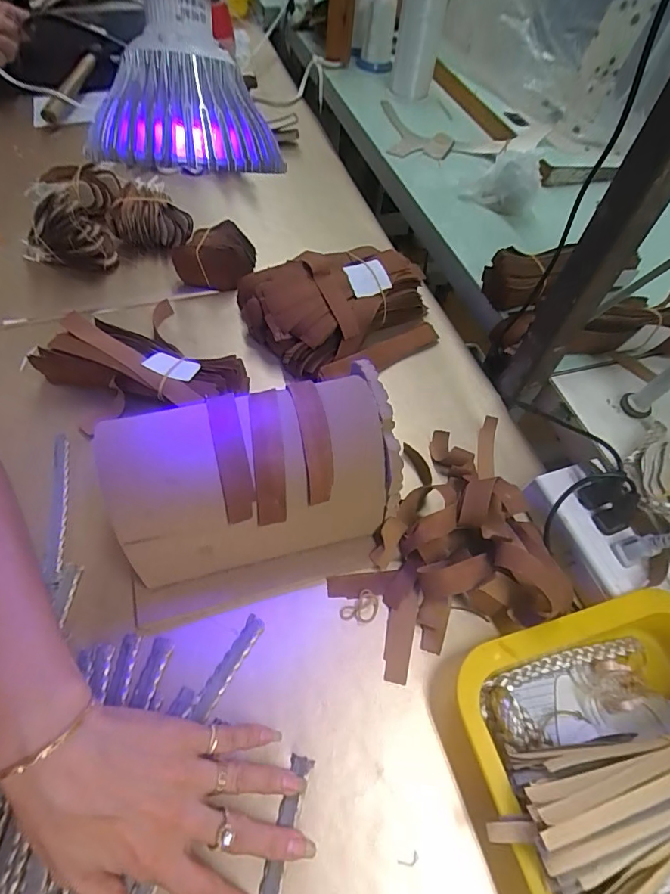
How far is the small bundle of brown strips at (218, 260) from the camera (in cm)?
55.2
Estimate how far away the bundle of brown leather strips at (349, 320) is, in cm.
50.0
